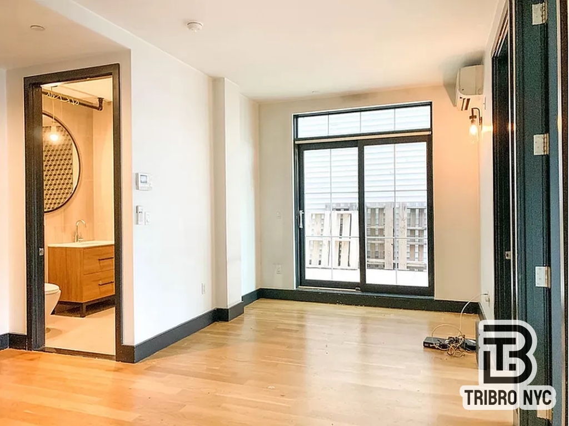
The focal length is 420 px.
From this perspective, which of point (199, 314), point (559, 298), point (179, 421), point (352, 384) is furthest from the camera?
point (199, 314)

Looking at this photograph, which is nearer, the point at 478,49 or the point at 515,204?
the point at 515,204

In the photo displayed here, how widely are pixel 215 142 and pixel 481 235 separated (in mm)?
3129

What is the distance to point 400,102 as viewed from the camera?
5.24m

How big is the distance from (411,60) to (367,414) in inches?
130

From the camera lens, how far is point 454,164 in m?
4.99

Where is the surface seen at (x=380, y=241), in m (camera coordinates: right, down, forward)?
(1.25, 0.37, 5.49)

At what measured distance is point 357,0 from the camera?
2922 mm

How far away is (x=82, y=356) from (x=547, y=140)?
3780 millimetres

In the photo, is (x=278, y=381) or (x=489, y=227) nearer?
(x=278, y=381)

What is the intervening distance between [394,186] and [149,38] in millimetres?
3350

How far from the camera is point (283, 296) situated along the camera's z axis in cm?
582

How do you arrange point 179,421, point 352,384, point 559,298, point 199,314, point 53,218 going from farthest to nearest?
point 53,218 → point 199,314 → point 352,384 → point 179,421 → point 559,298

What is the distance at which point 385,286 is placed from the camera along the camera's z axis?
215 inches

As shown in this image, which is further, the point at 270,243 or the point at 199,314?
the point at 270,243

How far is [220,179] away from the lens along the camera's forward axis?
473cm

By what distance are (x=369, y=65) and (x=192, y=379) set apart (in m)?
3.40

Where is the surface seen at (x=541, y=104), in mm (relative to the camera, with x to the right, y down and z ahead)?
(1309, -553, 2141)

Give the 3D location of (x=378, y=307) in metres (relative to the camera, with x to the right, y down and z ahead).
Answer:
(1.20, 1.20, 5.34)

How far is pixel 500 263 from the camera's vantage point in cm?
335

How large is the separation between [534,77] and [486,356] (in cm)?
226

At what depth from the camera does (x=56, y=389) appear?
2961 millimetres

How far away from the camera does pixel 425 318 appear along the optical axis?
4.78 m
